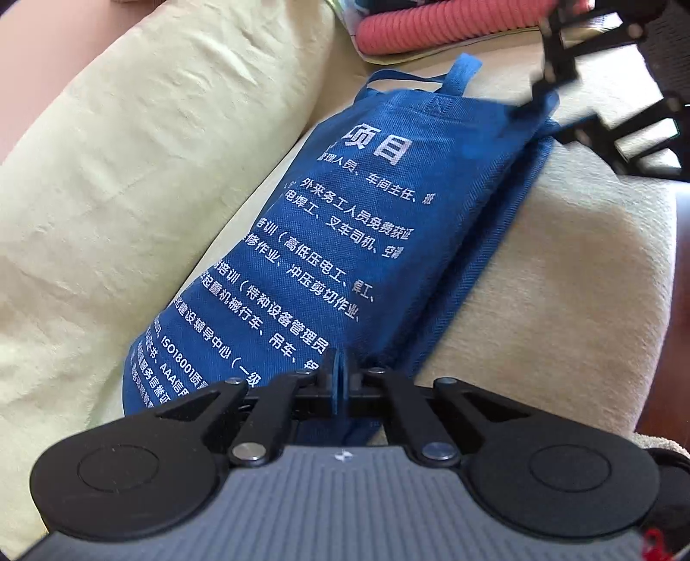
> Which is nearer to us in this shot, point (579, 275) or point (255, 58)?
point (579, 275)
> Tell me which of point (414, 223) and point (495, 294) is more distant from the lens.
point (414, 223)
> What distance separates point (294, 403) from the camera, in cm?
9.1
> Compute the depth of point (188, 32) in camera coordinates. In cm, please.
40.1
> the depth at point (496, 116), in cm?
19.3
